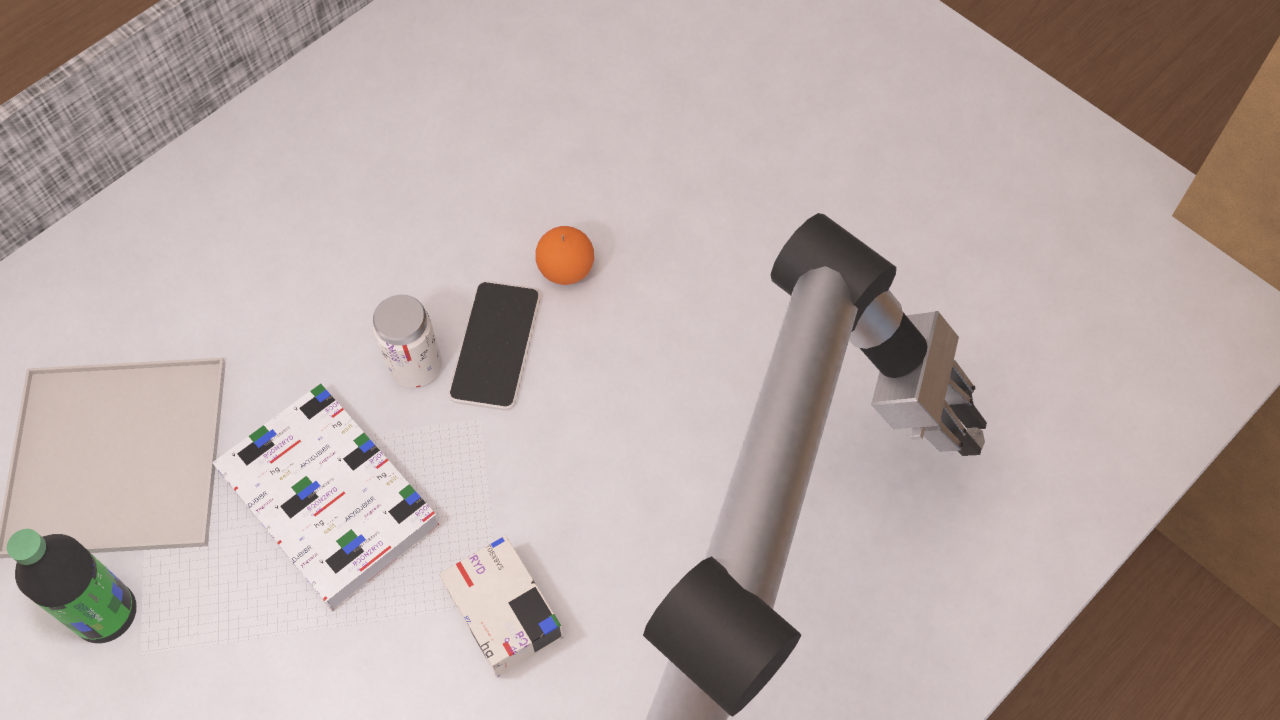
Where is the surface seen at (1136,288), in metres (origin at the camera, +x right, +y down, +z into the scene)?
(0.576, -0.083, 1.565)

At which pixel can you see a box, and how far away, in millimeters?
[501, 605], 1349 millimeters

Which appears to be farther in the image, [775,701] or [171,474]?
[171,474]

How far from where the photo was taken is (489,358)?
1.52m

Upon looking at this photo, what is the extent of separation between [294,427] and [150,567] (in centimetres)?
20.6

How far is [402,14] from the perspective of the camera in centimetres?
177.3

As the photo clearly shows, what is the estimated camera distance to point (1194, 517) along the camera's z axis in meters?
1.99

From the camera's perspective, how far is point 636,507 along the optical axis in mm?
1445

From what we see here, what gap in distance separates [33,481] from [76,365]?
0.475 ft

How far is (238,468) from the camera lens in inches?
56.45

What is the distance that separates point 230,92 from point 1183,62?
175.6cm

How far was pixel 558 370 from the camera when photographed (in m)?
1.52

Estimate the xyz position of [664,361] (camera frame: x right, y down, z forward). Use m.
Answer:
(0.028, 0.002, 1.527)

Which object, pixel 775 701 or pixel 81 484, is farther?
pixel 81 484

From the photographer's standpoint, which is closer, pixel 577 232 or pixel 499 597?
pixel 499 597

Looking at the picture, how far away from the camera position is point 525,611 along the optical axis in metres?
1.35

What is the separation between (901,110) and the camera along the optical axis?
5.545ft

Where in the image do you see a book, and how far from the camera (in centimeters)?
[327,496], 141.8 centimeters

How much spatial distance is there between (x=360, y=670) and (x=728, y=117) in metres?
0.80
